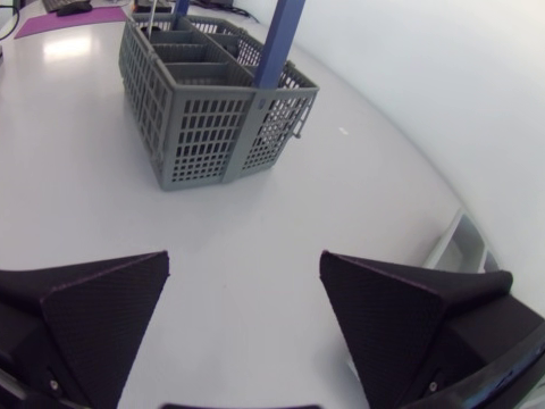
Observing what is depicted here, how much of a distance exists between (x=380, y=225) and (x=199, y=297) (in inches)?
10.06

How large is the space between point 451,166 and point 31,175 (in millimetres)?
797

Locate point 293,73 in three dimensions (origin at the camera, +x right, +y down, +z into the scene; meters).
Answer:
(0.025, -0.140, 0.252)

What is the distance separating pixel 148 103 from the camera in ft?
0.663

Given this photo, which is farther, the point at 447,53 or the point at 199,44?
the point at 447,53

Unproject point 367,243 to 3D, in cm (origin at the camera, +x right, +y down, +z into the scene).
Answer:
(11.8, 4.9, 30.3)

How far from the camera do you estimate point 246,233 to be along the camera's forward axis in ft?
0.809

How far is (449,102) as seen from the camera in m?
0.496

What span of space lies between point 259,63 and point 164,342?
221 millimetres

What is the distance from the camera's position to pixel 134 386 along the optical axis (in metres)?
0.128

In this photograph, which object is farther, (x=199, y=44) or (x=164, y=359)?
(x=199, y=44)

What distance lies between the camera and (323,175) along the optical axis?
0.351 metres

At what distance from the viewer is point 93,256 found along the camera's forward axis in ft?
0.563

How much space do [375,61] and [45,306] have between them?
79.1 centimetres

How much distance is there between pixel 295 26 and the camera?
15.5 centimetres

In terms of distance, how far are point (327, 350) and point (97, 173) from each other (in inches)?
10.99

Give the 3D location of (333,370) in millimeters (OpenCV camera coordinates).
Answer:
(57, 147, 190)

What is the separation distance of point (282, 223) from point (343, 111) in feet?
1.214

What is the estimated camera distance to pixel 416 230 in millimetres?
366

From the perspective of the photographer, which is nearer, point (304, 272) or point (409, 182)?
point (304, 272)

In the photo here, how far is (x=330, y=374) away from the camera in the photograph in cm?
18.8

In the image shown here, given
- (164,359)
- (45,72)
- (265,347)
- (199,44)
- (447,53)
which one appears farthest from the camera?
(447,53)

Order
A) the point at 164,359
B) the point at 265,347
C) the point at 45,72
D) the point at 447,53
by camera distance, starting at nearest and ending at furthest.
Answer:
1. the point at 164,359
2. the point at 265,347
3. the point at 45,72
4. the point at 447,53
